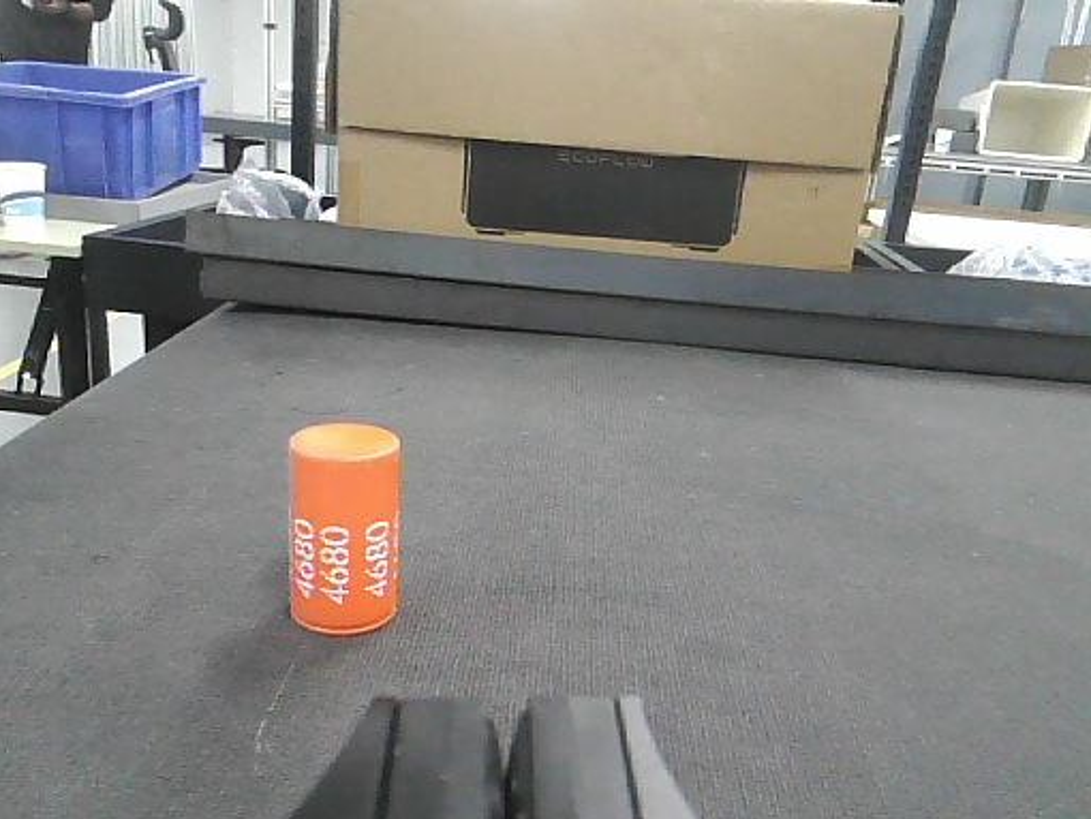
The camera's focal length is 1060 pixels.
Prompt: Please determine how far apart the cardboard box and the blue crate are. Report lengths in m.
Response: 0.91

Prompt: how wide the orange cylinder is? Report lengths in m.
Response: 0.04

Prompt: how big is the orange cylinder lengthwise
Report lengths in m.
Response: 0.09

